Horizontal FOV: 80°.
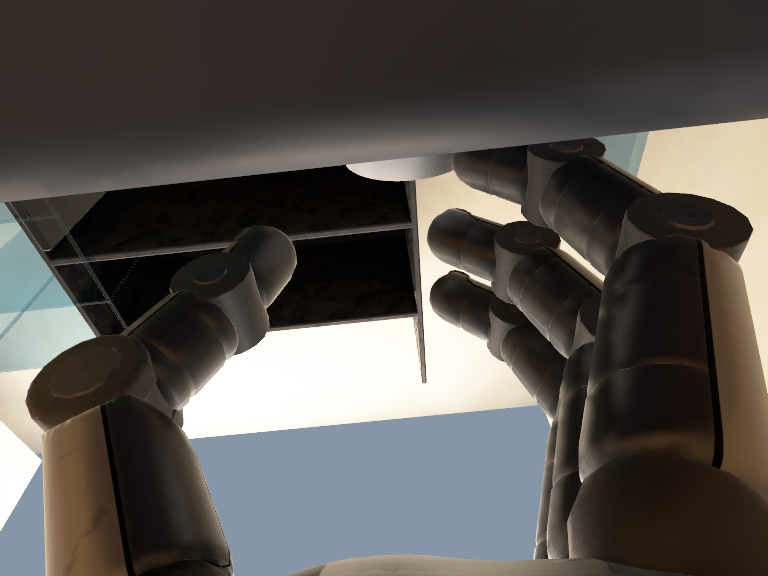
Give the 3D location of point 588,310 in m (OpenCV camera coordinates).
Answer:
(0.041, 0.004, 0.091)

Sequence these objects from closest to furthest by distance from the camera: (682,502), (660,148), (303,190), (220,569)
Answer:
(682,502) < (220,569) < (660,148) < (303,190)

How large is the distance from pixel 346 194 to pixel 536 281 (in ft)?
3.63

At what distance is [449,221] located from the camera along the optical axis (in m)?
0.12

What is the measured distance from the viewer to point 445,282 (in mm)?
141

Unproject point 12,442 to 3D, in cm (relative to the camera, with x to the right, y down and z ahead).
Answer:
(-160.5, 66.8, 196.3)

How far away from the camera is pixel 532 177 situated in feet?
0.33

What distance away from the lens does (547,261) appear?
105 millimetres

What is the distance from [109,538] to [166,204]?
4.336 feet

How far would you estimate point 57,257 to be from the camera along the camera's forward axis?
1066 millimetres

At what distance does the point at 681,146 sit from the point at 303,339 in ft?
5.03

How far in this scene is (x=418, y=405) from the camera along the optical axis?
233.7 centimetres

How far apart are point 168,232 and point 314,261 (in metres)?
0.46

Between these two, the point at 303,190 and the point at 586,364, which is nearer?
the point at 586,364

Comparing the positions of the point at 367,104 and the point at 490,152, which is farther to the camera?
the point at 490,152

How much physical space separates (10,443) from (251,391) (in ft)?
3.31

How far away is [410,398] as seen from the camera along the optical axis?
229.8 centimetres

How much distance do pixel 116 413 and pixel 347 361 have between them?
205.8cm

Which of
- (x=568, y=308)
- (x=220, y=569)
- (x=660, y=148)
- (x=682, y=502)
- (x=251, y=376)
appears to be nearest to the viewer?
(x=682, y=502)

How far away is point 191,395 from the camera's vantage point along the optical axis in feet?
0.34

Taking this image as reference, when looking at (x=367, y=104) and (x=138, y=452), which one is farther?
(x=138, y=452)

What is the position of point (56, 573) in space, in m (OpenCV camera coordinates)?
(-0.044, 0.038, 0.061)

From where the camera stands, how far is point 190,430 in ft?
7.81
